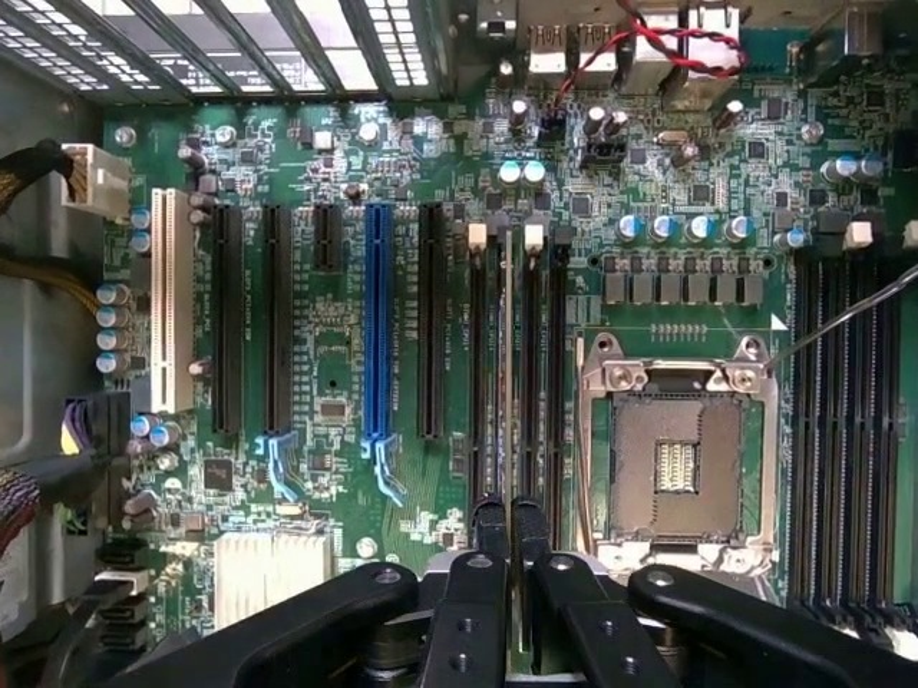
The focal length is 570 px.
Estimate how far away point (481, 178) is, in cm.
22.1
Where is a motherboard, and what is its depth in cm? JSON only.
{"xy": [333, 394], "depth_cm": 22.7}
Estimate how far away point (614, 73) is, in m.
0.205
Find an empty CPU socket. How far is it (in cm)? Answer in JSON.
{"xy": [673, 475], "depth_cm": 21.9}
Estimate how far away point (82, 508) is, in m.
0.204
